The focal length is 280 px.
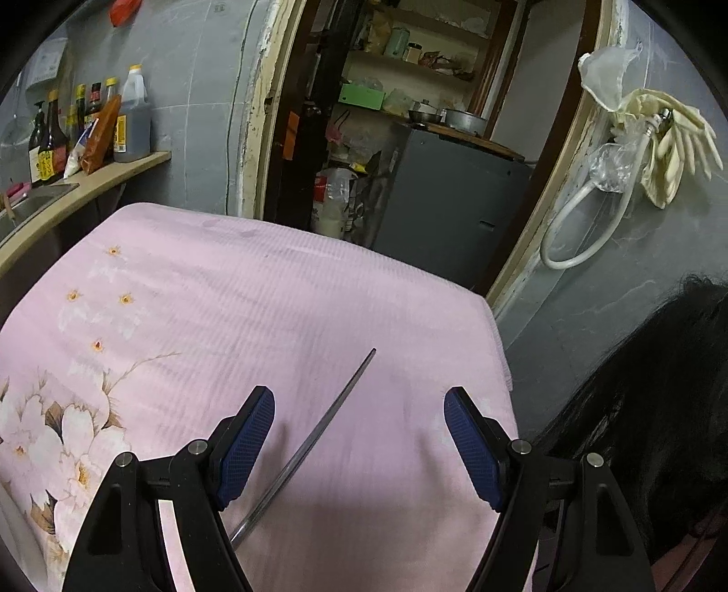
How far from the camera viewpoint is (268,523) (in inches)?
4.21

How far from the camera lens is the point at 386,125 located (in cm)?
144.9

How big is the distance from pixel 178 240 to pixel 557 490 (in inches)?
12.49

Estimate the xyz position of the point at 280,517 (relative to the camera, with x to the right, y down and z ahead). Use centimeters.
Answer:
(-4.0, 10.0, 11.2)

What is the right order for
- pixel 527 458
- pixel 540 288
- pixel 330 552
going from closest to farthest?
1. pixel 527 458
2. pixel 330 552
3. pixel 540 288

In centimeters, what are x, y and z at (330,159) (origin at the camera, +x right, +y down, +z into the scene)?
(-17.5, -94.0, 146.9)

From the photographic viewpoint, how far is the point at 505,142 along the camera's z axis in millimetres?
1038

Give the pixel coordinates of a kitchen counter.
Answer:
(91, 186)

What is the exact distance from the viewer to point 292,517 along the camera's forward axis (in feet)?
0.37

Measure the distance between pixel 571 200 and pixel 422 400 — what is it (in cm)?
49.2

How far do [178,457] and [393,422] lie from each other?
13.2cm

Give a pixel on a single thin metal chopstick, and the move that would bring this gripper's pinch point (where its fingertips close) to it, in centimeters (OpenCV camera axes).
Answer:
(315, 435), offset (-2.5, 3.3, 2.0)

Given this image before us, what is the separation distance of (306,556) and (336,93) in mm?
1695

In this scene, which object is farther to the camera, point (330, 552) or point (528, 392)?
point (528, 392)

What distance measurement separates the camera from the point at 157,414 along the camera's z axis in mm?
127

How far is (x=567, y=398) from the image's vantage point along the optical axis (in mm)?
503

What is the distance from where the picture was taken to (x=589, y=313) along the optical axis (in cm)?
48.9

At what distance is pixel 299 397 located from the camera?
0.17 metres

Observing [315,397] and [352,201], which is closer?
[315,397]

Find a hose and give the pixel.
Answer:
[614, 234]
